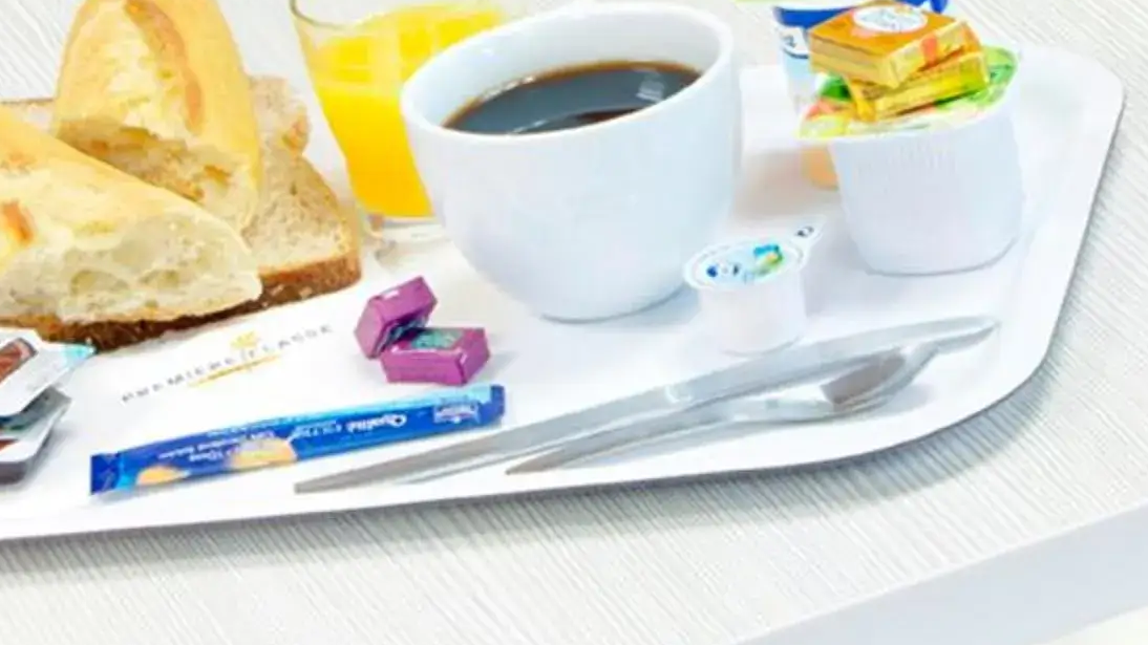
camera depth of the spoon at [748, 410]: 143 cm
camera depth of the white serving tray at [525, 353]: 149 cm
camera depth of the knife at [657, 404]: 144 cm
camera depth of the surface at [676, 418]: 143 cm
